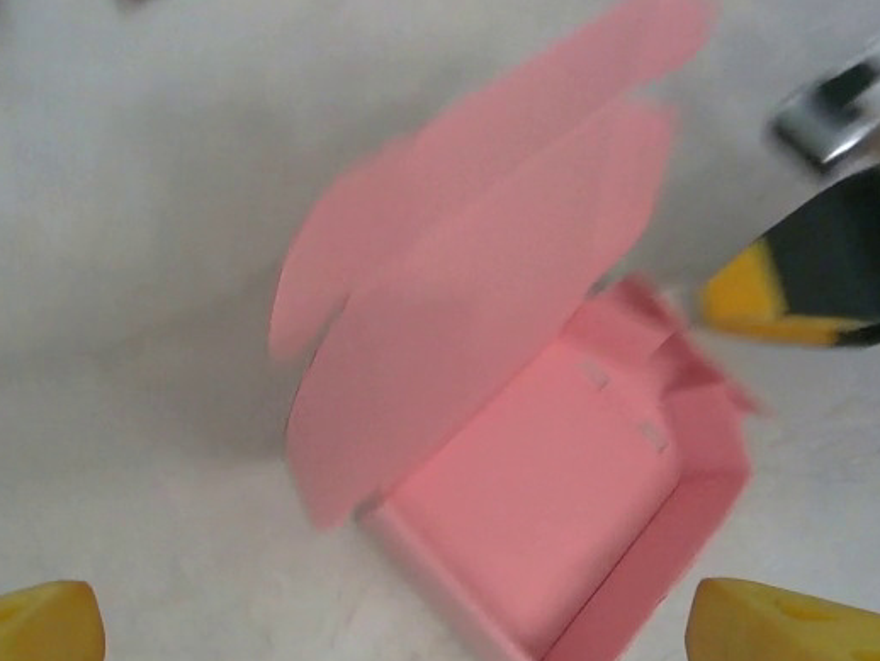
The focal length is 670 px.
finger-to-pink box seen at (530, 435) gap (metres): 0.25
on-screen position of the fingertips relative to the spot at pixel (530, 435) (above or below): below
